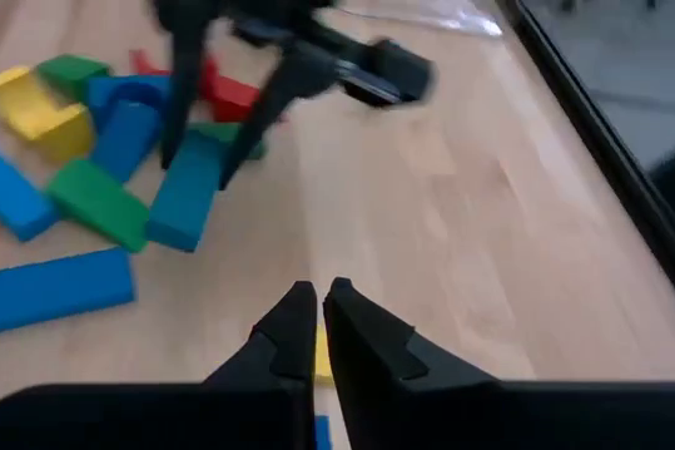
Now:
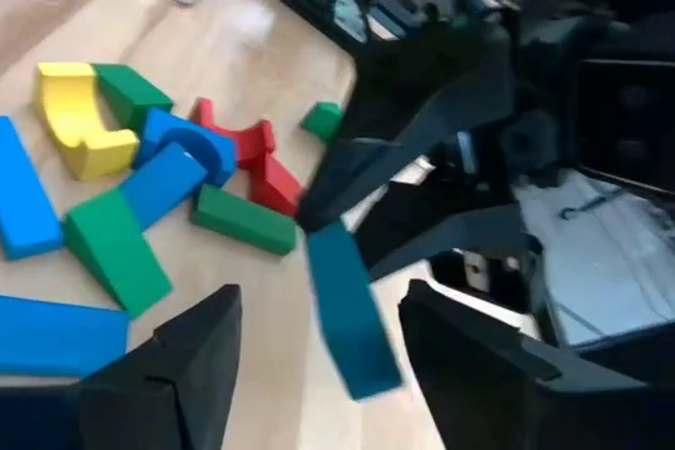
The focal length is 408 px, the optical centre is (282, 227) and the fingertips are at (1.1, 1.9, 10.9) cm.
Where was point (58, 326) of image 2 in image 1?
[71, 273]
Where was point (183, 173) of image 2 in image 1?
[138, 121]
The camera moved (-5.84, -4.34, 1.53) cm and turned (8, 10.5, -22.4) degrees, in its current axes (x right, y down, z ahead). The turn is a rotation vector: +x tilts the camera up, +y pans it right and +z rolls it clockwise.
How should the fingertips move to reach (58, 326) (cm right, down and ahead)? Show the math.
Match in image 1: (71, 273)
Lens distortion: small
Corrected for the turn = (71, 273) rotated by (-8, -10.5, 22.4) degrees = (-51, 227)
Shift in x = -51 - 58 = -109 px
Pixels from centre = -51 - 282 = -333 px
Depth = (focal length * move right - pixels from centre * move ahead) / shift = (408 * (-5.84) - (-333) * 1.53) / (-109) = (-2382.72 - (-509.49)) / (-109) = -1873.23 / (-109) = 17.2 cm
Right of the camera ~ -9.6 cm
Down from the camera ~ 4.2 cm
From the fingertips = (right, down, depth) - fingertips = (-9.6, 4.2, 17.2) - (1.1, 1.9, 10.9) = (-10.7, 2.3, 6.3) cm
Between the fingers? no
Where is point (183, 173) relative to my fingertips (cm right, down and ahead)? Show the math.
Match in image 1: (138, 121)
Lens distortion: small
Corrected for the turn = (138, 121) rotated by (-8, -10.5, 22.4) degrees = (100, 110)
Shift in x = 100 - 183 = -83 px
Pixels from centre = 100 - 282 = -182 px
Depth = (focal length * move right - pixels from centre * move ahead) / shift = (408 * (-5.84) - (-182) * 1.53) / (-83) = (-2382.72 - (-278.46)) / (-83) = -2104.26 / (-83) = 25.4 cm
Right of the camera = (x - centre x) * depth / focal length = (183 - 282) * 25.4 / 408 = -6.2 cm
Down from the camera = (y - centre y) * depth / focal length = (173 - 227) * 25.4 / 408 = -3.4 cm
From the fingertips = (right, down, depth) - fingertips = (-6.2, -3.4, 25.4) - (1.1, 1.9, 10.9) = (-7.3, -5.3, 14.5) cm
Between the fingers? no
